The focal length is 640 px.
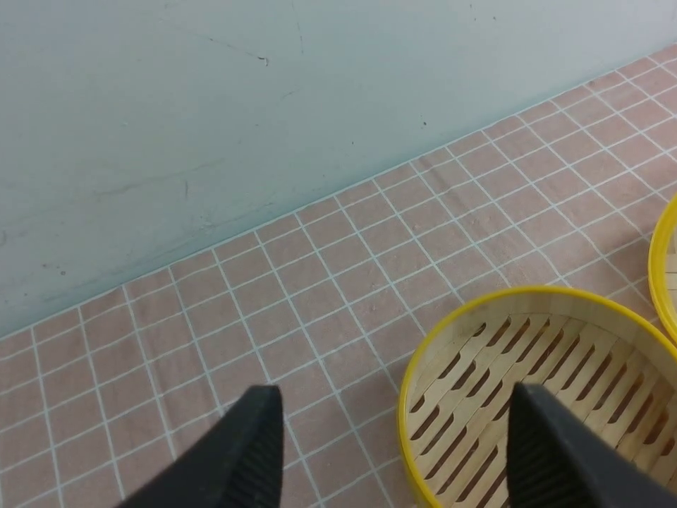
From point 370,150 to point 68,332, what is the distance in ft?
1.179

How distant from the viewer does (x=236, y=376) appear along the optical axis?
586mm

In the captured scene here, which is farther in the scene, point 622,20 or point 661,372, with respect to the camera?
point 622,20

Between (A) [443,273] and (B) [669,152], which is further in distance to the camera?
(B) [669,152]

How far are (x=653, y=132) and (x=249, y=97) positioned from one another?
0.433m

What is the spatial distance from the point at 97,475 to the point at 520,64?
57.8cm

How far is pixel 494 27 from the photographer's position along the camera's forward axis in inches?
24.99

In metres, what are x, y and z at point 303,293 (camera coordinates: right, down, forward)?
(-0.034, 0.039, 0.629)

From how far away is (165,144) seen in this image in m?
0.574

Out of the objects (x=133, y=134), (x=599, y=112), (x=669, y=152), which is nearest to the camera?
(x=133, y=134)

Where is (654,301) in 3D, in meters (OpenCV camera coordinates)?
(0.267, 0.040, 0.527)

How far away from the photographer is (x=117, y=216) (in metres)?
0.608

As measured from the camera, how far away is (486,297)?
52.0 cm

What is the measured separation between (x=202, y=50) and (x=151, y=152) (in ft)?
0.346

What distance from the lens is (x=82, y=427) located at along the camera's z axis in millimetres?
584

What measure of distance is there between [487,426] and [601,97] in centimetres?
43.8

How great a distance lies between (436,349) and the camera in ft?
1.698

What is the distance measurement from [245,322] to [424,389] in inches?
7.80

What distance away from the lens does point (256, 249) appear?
2.213ft

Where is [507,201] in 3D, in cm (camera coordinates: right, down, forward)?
(17.6, -5.5, 65.5)

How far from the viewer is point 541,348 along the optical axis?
1.702ft

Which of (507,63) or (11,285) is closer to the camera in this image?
(11,285)

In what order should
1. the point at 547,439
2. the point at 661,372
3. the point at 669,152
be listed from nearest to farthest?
the point at 547,439
the point at 661,372
the point at 669,152
